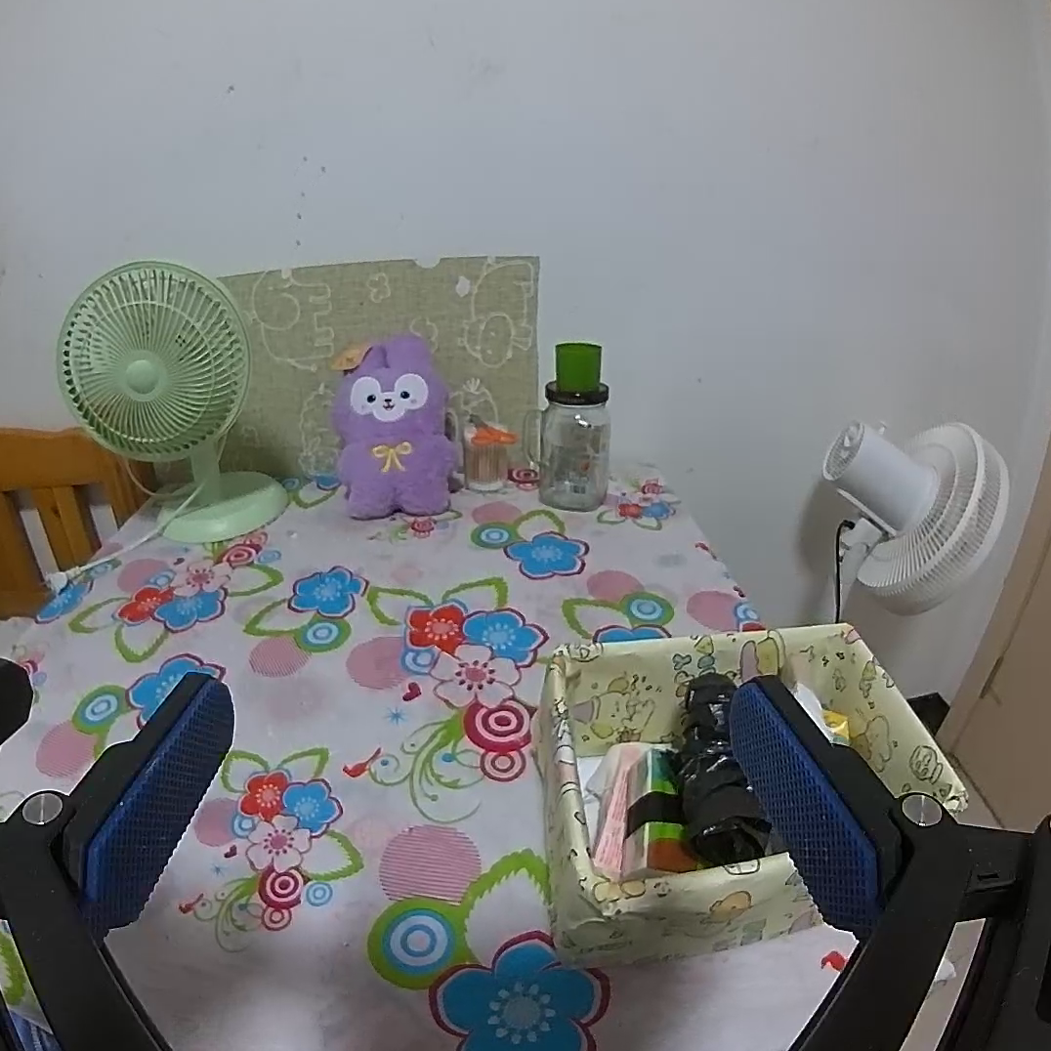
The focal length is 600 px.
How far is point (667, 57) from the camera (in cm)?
59.5
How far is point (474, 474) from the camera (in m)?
0.753
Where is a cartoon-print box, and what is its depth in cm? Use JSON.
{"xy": [622, 692], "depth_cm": 33.3}
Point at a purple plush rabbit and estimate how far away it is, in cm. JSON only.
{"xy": [389, 409], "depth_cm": 68.9}
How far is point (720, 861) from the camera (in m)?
0.220
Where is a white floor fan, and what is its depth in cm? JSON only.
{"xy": [932, 497], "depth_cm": 65.1}
